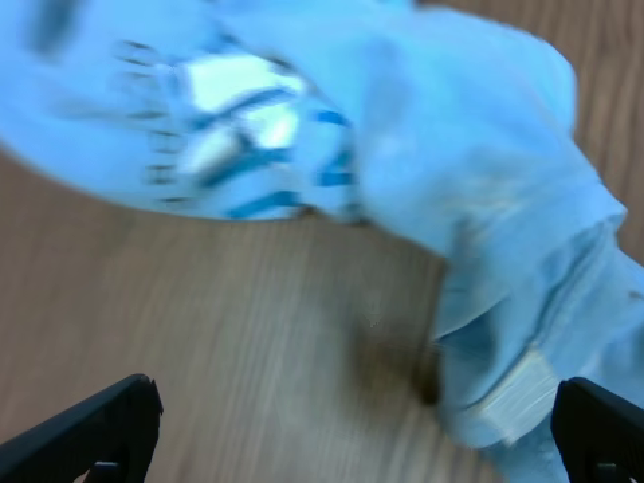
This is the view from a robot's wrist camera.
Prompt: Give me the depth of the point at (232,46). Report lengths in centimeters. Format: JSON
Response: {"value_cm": 22.7}

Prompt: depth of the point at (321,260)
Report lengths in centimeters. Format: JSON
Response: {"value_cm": 21.3}

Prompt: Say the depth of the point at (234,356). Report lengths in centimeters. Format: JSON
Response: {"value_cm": 21.5}

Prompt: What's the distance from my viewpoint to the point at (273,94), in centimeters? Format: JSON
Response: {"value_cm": 21.4}

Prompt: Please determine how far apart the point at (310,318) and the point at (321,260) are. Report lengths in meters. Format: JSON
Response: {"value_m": 0.028}

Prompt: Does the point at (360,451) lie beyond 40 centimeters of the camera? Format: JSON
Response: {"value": false}

